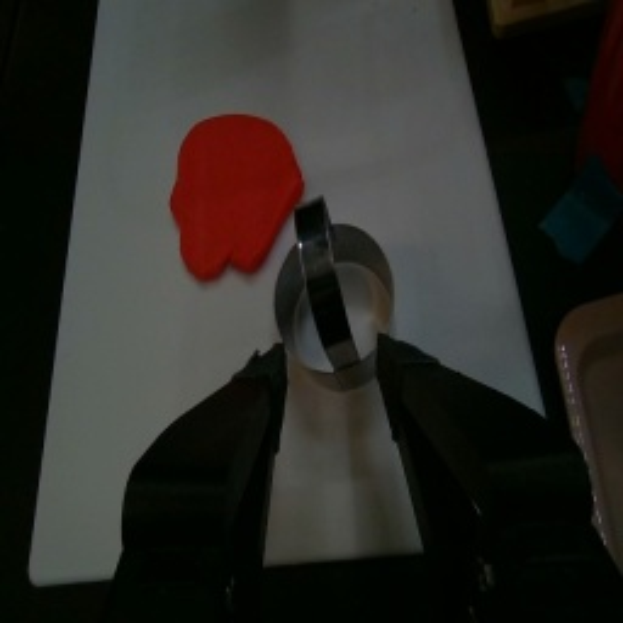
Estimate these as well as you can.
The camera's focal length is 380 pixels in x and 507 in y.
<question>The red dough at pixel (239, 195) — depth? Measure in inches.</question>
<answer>9.0in</answer>
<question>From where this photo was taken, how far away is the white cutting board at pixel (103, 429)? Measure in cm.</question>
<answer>21.9cm</answer>
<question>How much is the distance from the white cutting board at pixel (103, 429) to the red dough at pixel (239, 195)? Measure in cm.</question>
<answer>12.9cm</answer>
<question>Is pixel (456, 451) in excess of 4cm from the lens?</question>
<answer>yep</answer>
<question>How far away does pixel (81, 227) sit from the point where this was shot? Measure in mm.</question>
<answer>270mm</answer>
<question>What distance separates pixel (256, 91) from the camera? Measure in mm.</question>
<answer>268mm</answer>
